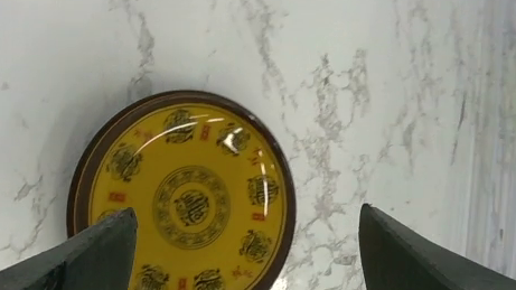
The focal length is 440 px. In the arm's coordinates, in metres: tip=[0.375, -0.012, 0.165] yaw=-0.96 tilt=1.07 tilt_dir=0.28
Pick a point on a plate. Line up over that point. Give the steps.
Plate: at (183, 213)
Where the gripper would land: (126, 213)
Gap right in the image ≈ 0.034 m
Gap up in the image ≈ 0.000 m
Image right, in the arm's axes = (cos(yaw), sin(yaw)) = (cos(-0.96), sin(-0.96)) = (0.574, -0.819)
Image up, in the arm's axes = (-sin(yaw), cos(yaw)) = (0.819, 0.574)
Move = gap right × image right + gap up × image up = 0.034 × (0.574, -0.819) + 0.000 × (0.819, 0.574) = (0.020, -0.028) m
Target = tip + move = (0.375, -0.012) + (0.020, -0.028) = (0.395, -0.040) m
Length of the move = √(0.020² + (-0.028)²) = 0.034 m
Lined up to begin with (within 0.02 m)? 0.034 ≥ 0.02, so no
